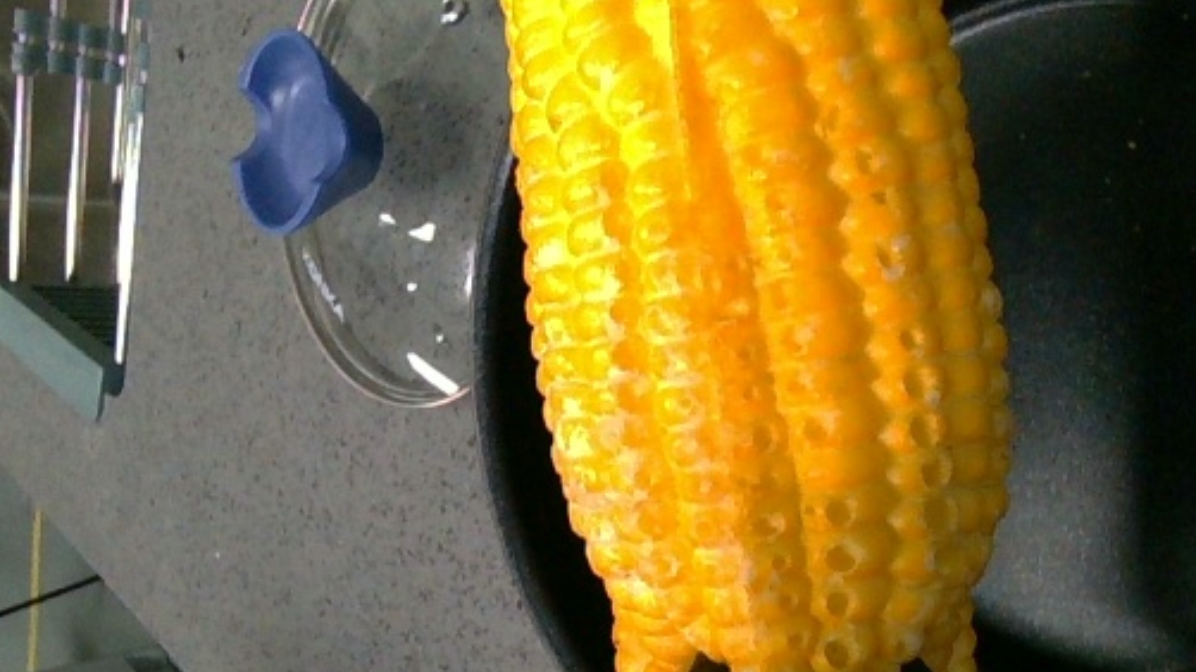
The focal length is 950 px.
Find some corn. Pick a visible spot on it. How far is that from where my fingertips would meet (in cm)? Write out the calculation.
Where the fingertips would meet: at (771, 641), depth ≈ 10.0 cm
Corn: at (746, 325), depth ≈ 8.4 cm
Forward = object depth − fingertip depth = 8.4 − 10.0 = -1.6 cm
Right of the fingertips ≈ -0.3 cm
Down from the fingertips ≈ -3.2 cm
Straight-line distance = √(forward² + right² + down²) = √((-1.6)² + (-0.3)² + (-3.2)²) = 3.6 cm
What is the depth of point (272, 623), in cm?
42.0
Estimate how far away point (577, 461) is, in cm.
9.3
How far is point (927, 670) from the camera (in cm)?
8.5
